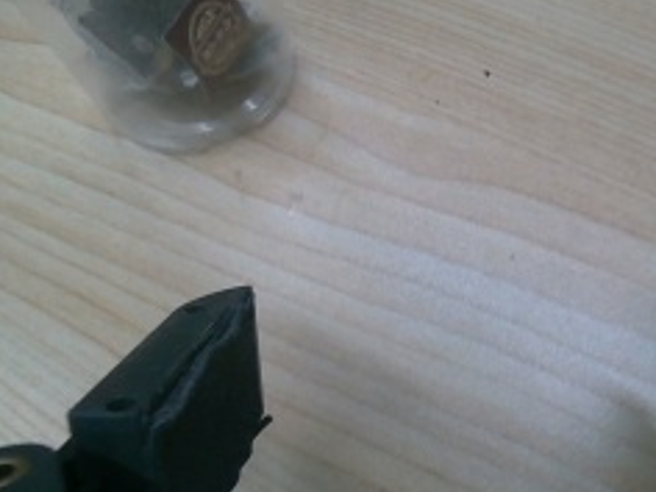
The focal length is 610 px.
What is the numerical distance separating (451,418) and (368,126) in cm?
7.5

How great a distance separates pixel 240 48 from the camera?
145mm

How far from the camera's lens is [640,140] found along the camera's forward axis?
0.443 feet

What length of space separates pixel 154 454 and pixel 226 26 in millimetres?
103

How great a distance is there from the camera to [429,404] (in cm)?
11.2

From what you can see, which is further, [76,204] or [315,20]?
[315,20]

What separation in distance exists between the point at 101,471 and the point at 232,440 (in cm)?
2.0

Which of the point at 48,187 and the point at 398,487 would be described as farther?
the point at 48,187

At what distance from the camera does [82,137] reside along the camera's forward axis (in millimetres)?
162

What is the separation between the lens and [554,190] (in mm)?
132

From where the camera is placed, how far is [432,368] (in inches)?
4.54

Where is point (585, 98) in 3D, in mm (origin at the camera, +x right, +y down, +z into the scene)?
(64, -37, 144)

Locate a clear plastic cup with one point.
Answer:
[179, 54]

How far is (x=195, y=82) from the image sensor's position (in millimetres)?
143

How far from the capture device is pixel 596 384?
0.11 meters

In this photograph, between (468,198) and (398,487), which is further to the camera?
(468,198)

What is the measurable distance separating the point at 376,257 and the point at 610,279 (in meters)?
0.05

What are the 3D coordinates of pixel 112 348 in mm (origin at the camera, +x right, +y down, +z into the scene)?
(-43, 21, 130)
